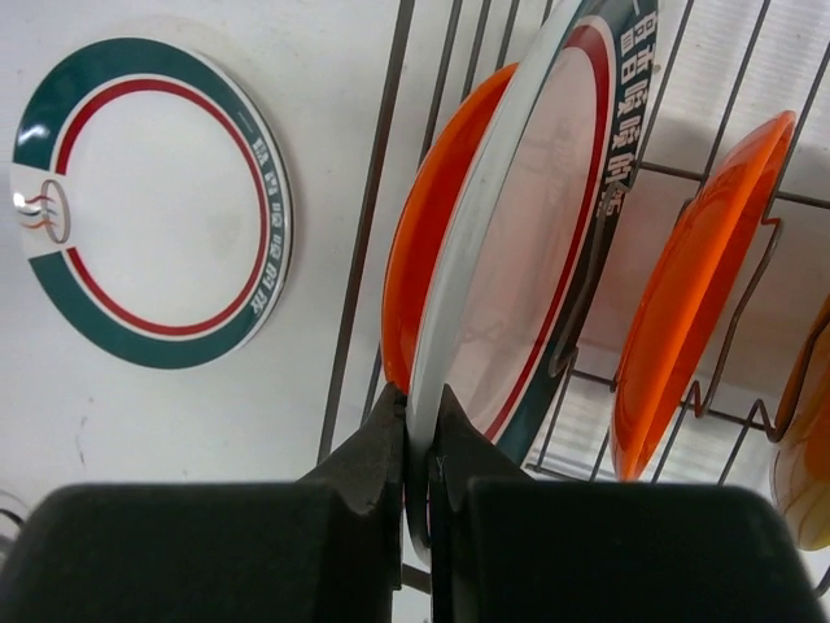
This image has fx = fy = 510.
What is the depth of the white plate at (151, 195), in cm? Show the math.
True span: about 19.4 cm
Edge pixels: (151, 40), (151, 366)
Span in pixels = 366 - 40 = 326 px
Depth = focal length * true span / span in pixels = 510 * 19.4 / 326 = 30.3 cm
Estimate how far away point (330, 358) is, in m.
0.331
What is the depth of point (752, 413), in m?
0.271
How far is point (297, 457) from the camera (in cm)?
35.5
